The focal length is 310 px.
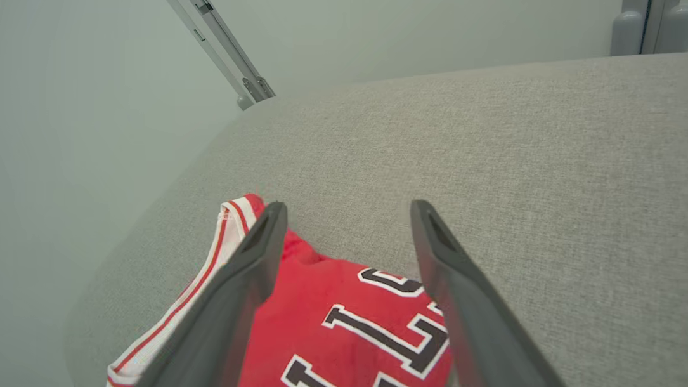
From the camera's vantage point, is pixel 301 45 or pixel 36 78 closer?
pixel 36 78

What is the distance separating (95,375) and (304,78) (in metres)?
0.87

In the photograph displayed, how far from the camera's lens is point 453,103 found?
1.029ft

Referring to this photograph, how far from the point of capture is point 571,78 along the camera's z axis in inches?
10.71

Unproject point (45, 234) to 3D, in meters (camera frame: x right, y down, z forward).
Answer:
(-0.650, 0.090, 0.650)

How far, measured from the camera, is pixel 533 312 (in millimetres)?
166

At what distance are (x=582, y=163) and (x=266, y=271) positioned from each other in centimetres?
22.1

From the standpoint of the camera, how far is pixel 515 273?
0.18 m

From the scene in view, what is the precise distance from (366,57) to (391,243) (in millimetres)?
692

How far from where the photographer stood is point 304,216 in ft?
0.96

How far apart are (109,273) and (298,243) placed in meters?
0.34

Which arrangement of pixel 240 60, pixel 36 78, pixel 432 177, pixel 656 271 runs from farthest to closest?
pixel 240 60, pixel 36 78, pixel 432 177, pixel 656 271

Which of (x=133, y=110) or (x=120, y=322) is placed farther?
(x=133, y=110)

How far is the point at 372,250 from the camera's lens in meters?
0.23

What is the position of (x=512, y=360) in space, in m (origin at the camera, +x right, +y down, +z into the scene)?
(0.032, 0.032, 0.060)

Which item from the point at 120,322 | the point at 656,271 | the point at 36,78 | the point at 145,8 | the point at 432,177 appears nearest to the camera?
the point at 656,271

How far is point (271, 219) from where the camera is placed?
96mm

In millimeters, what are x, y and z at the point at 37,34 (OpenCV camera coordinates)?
(-633, -328, 597)

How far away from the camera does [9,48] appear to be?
1.866 feet

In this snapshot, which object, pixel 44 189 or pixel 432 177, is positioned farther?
pixel 44 189

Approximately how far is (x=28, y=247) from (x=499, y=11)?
1069mm

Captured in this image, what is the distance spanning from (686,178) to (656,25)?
20.24 inches

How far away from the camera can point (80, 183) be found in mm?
688
